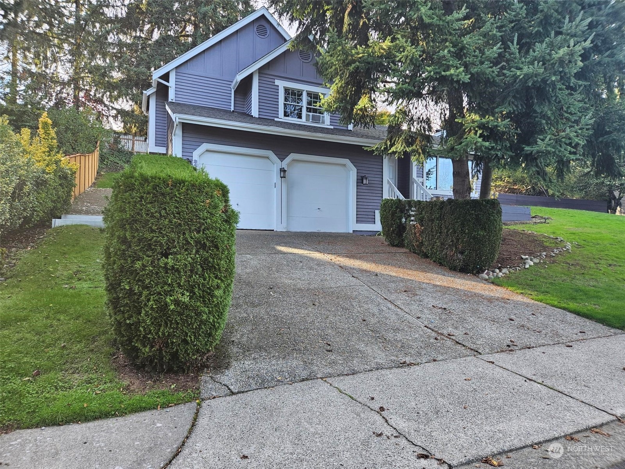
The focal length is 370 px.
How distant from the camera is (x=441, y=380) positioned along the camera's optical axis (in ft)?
11.1

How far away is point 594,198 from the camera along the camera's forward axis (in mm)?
21766

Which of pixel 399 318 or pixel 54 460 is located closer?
pixel 54 460

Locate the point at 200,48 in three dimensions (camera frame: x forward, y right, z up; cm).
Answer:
(1236, -369, 616)

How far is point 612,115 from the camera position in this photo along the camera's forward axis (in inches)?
297

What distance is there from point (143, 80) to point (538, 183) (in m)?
22.7

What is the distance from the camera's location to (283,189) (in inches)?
450

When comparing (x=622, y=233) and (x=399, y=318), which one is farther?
(x=622, y=233)

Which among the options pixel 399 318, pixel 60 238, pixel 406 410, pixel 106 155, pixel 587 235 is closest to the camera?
pixel 406 410

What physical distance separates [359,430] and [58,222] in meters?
7.49

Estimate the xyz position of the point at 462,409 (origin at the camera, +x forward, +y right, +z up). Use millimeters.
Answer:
(2873, 1152, -1344)

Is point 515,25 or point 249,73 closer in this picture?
point 515,25

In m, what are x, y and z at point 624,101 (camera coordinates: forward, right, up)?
(7.38, 6.16, 2.63)

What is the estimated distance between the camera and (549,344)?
14.6ft

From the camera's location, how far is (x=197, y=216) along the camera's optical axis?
330 cm

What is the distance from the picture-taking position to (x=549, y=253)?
344 inches

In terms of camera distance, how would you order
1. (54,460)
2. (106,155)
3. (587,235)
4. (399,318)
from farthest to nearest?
1. (106,155)
2. (587,235)
3. (399,318)
4. (54,460)

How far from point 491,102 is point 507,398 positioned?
5.74m

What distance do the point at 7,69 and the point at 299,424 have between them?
7.29m

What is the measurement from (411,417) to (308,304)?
256 cm

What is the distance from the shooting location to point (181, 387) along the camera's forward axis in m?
3.10

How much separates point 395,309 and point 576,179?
2121cm

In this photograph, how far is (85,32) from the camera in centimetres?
801
